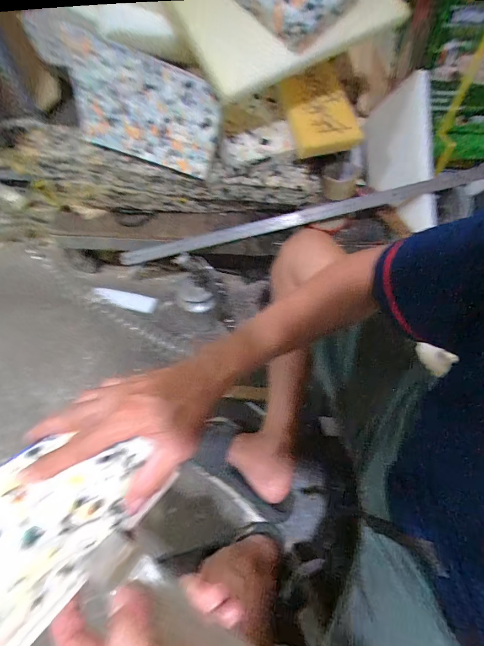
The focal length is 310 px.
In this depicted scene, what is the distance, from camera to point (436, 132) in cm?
79.4

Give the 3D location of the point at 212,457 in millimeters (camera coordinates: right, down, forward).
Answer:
(-53, 243, 561)

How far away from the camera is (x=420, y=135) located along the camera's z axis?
2.545 ft

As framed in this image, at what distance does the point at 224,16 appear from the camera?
662 millimetres

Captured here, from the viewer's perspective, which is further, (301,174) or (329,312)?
(301,174)

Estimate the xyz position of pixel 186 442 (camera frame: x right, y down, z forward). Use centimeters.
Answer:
(-4.6, 9.9, 25.8)

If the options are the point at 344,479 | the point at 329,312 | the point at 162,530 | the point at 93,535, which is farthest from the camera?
the point at 344,479

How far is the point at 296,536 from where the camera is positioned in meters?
0.56

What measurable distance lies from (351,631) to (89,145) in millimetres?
945

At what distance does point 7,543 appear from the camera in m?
0.20

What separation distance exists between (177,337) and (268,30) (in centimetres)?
63.4

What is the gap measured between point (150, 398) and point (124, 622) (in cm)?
13.7

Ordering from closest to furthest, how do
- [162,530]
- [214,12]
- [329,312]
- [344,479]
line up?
[329,312]
[162,530]
[344,479]
[214,12]

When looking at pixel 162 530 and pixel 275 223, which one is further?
pixel 275 223

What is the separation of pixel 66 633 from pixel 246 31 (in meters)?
0.90

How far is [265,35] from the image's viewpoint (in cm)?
56.0

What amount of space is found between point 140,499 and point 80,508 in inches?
1.72

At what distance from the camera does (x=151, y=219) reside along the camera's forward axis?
31.16 inches

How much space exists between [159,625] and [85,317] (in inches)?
29.28

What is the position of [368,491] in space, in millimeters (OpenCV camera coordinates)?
(162, 215, 399)

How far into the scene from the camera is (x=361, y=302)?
1.115 ft

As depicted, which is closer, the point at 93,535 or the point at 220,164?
the point at 93,535

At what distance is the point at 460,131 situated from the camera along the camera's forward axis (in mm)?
816
